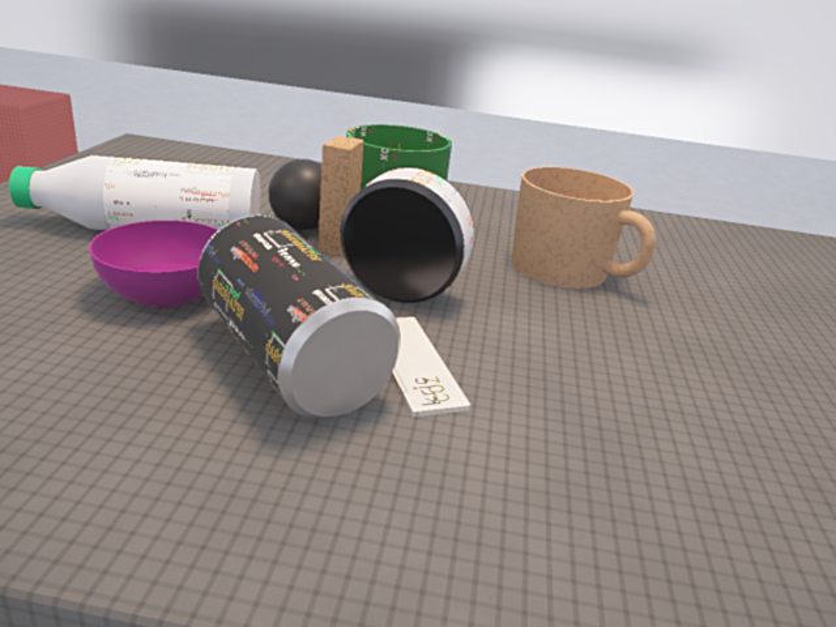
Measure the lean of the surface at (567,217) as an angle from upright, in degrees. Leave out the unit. 3
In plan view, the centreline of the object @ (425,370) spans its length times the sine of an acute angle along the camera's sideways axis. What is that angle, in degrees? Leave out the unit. 21
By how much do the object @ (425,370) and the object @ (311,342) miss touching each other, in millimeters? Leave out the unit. 15
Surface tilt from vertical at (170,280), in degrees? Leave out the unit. 7
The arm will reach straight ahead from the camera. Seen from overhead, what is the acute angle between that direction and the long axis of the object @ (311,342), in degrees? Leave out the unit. 37
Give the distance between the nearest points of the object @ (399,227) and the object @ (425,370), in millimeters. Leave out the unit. 18
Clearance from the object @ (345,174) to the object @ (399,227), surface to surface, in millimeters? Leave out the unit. 28
